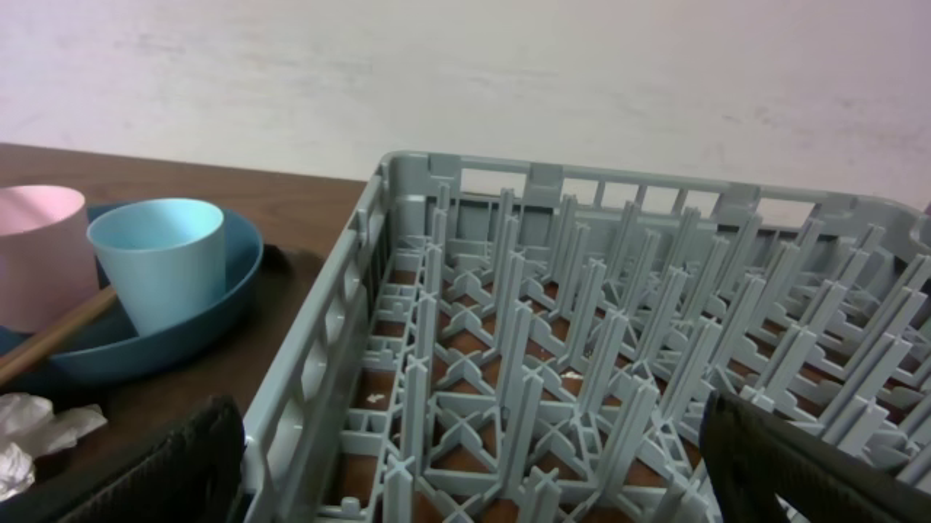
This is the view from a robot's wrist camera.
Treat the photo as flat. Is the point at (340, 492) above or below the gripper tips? Below.
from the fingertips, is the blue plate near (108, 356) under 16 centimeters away No.
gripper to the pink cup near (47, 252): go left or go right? left
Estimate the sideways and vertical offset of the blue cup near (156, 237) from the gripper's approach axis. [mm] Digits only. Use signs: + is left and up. (+211, -49)
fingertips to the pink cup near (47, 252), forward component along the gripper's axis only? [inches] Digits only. 7.5
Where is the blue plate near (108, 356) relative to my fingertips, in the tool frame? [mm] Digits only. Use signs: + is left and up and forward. (+199, -88, +143)
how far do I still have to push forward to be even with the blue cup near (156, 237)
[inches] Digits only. 8.9
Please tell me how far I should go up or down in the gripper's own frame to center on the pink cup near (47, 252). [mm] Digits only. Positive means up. -45
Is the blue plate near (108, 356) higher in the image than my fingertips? Yes.
